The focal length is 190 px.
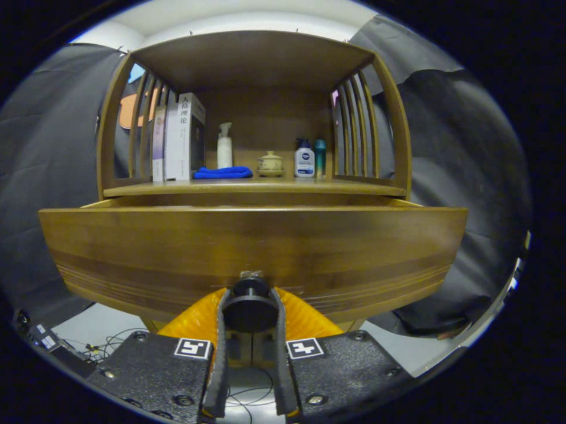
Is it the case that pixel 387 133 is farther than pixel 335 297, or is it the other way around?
pixel 387 133

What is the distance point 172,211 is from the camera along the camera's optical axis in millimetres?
118

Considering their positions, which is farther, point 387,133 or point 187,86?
point 387,133

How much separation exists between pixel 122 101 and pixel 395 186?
141.6 centimetres

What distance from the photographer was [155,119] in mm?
346

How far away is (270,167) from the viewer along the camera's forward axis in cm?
51.0

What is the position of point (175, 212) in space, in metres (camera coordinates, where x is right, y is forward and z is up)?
(-0.075, 0.118, 0.000)

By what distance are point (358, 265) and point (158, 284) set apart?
17.2 centimetres

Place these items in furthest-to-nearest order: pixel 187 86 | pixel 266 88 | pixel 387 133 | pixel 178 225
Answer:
pixel 387 133 > pixel 266 88 > pixel 187 86 > pixel 178 225

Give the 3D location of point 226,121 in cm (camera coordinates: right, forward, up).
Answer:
(-16.9, 52.4, 33.9)

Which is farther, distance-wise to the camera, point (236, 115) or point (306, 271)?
point (236, 115)

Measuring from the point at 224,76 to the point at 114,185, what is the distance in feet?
1.517

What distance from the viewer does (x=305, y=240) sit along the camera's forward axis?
137 mm

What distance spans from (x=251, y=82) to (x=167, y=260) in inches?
24.43

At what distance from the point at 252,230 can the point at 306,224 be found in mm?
39

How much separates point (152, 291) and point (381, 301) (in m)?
0.228

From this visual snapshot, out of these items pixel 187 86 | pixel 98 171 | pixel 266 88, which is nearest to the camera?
pixel 98 171

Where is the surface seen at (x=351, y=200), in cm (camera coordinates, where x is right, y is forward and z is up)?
(11.8, 30.9, 2.2)

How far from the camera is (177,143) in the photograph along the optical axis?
1.235 ft

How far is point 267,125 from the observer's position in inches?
21.58

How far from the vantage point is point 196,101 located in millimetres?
390

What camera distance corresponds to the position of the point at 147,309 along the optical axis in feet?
0.401

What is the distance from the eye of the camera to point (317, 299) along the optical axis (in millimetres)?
147
